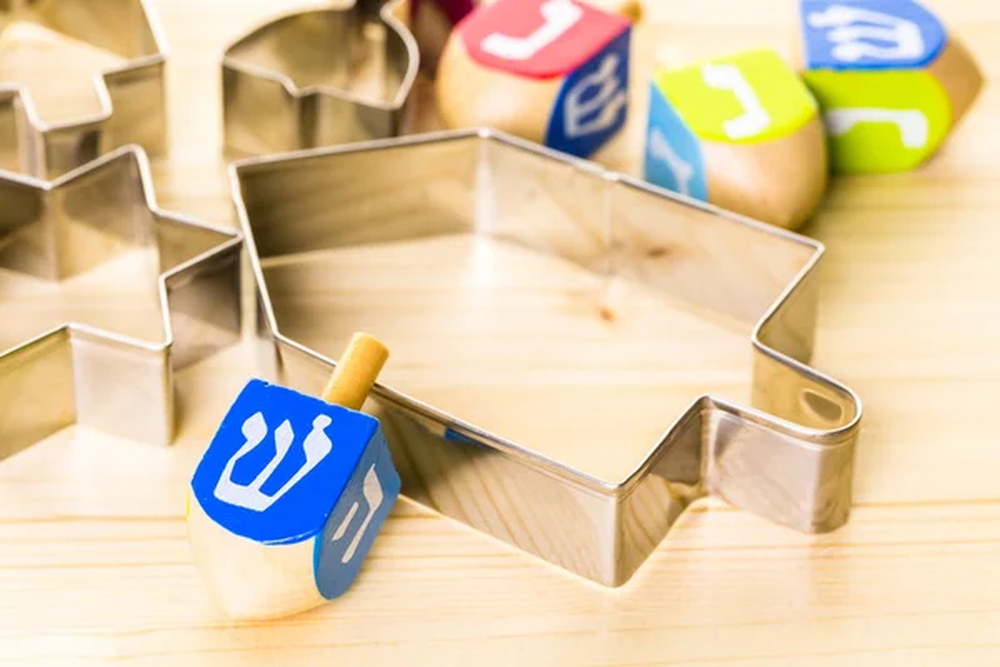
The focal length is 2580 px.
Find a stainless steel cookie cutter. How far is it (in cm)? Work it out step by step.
Position in the image: (600, 240)
Edge pixels: (235, 165), (850, 481)
Apparent size = sqrt((850 - 235)^2 + (481 - 165)^2) = 691 px
True size: about 9.5 cm
Distance = focal length * true size / apparent size = 2580 * 9.5 / 691 = 35.5 cm
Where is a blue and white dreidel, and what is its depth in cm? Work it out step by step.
Position in the image: (294, 491)
Edge pixels: (234, 617), (367, 337)
Apparent size = sqrt((367 - 234)^2 + (617 - 337)^2) = 310 px
True size: about 3.8 cm
Distance = focal length * true size / apparent size = 2580 * 3.8 / 310 = 31.6 cm
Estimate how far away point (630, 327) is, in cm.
37.1
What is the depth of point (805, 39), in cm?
39.3
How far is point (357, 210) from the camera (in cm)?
38.5
